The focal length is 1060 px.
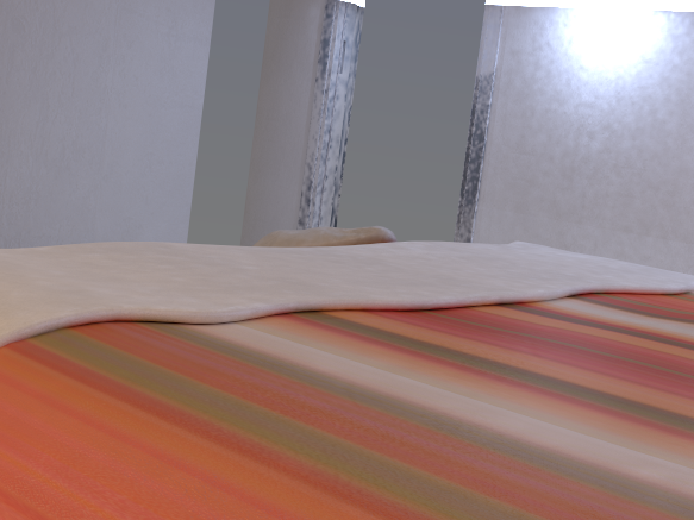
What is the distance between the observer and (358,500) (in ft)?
2.46

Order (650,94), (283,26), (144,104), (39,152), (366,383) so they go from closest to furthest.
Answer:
(366,383) < (650,94) < (39,152) < (144,104) < (283,26)

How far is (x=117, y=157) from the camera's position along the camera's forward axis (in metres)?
4.73

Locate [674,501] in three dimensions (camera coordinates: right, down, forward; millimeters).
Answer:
(239, 177, 763)

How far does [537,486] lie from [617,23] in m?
3.40

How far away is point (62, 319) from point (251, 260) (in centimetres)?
56

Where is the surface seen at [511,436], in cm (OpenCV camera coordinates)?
(14, 15, 89)

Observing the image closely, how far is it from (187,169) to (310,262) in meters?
3.38

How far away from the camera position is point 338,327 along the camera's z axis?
1.28 m

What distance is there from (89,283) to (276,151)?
390 centimetres

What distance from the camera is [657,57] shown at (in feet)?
12.4

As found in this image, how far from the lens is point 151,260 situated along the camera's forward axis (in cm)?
154

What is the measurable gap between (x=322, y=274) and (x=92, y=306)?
498 millimetres

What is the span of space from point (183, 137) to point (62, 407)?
13.5ft

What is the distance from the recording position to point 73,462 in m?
0.89

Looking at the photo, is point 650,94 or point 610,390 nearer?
point 610,390

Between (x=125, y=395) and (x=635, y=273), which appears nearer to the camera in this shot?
(x=125, y=395)

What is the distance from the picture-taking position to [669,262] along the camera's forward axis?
3744 millimetres

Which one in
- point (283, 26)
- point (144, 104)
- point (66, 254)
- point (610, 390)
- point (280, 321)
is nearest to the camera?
point (610, 390)

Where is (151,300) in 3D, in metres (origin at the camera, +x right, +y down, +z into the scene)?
(-0.22, 0.05, 1.24)

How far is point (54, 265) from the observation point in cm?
142

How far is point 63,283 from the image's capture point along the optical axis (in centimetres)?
128
